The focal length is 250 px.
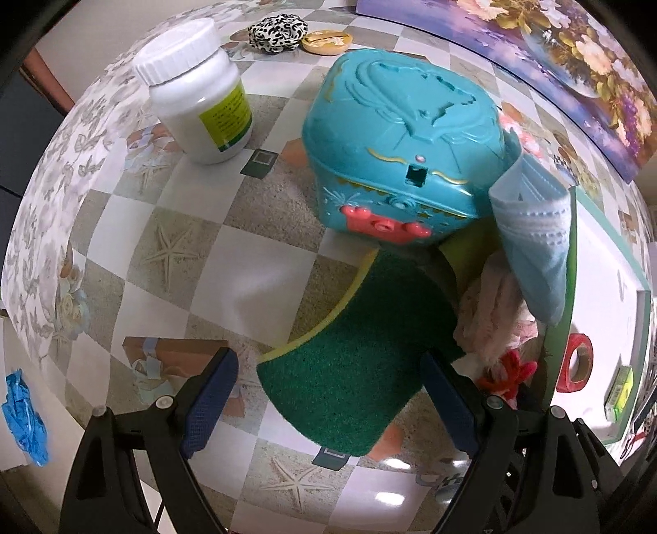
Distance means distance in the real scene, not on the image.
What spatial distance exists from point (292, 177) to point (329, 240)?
0.051 meters

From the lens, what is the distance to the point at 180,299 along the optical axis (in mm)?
146

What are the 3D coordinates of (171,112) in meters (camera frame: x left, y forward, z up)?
(0.090, 0.099, 0.097)

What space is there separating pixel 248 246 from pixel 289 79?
0.532 ft

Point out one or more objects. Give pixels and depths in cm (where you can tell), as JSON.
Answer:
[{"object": "leopard scrunchie", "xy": [277, 30]}, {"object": "mask", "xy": [534, 238]}, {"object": "tan disc", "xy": [328, 41]}, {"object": "white pill bottle", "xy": [201, 110], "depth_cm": 10.8}, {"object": "teal box", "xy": [403, 148], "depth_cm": 6.8}]

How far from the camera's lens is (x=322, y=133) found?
6.7 centimetres

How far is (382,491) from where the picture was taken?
5.09 inches

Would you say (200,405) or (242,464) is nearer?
(200,405)

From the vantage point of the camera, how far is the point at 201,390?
0.076 metres

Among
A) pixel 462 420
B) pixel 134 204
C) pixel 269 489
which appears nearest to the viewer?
pixel 462 420

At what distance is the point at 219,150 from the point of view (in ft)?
0.481

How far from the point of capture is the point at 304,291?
0.484 feet

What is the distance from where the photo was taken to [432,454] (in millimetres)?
133

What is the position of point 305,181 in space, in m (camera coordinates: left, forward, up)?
(0.014, 0.156, 0.066)

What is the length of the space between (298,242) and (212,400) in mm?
102

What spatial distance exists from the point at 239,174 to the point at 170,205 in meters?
0.058

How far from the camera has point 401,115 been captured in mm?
68

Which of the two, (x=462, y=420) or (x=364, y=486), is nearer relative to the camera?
(x=462, y=420)
